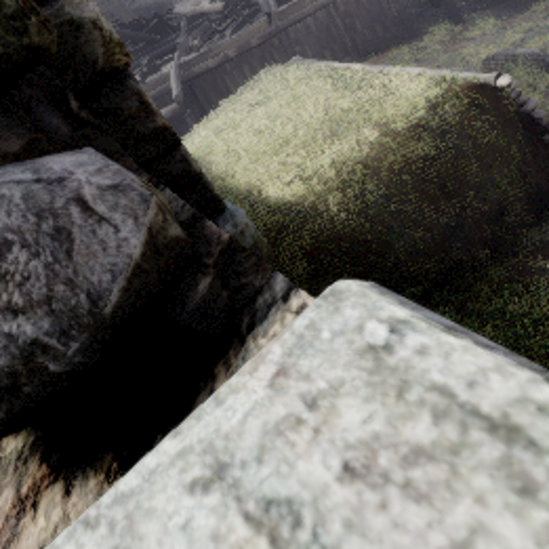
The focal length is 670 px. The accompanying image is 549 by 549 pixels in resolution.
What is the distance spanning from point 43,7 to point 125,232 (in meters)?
1.39

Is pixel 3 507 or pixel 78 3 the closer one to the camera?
pixel 3 507

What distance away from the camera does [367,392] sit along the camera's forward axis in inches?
33.5

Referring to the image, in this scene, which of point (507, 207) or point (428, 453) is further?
point (507, 207)

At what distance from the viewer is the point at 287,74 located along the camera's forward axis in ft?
55.8

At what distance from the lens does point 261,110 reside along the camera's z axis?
1603cm

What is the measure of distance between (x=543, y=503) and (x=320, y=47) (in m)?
30.0

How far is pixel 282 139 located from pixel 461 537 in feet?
44.2

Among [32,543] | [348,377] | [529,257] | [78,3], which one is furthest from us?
[529,257]

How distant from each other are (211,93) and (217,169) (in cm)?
1611

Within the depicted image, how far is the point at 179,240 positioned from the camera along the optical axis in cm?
130

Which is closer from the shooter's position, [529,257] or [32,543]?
[32,543]

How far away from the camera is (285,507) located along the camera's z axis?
2.58ft

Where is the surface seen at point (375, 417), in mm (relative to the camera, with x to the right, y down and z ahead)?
(124, 171, 813)

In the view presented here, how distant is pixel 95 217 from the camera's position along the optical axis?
1.21 m

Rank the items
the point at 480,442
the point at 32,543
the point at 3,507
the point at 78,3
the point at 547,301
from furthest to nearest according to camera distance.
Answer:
the point at 547,301 → the point at 78,3 → the point at 3,507 → the point at 32,543 → the point at 480,442

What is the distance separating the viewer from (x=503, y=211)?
41.3ft

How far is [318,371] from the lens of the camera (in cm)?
93

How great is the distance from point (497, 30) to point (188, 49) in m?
13.4

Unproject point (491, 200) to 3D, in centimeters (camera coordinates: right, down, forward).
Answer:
(414, -142, 1258)

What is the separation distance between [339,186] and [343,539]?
11893 mm

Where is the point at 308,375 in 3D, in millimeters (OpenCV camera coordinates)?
(49, 138, 934)

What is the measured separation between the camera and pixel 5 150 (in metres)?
1.60
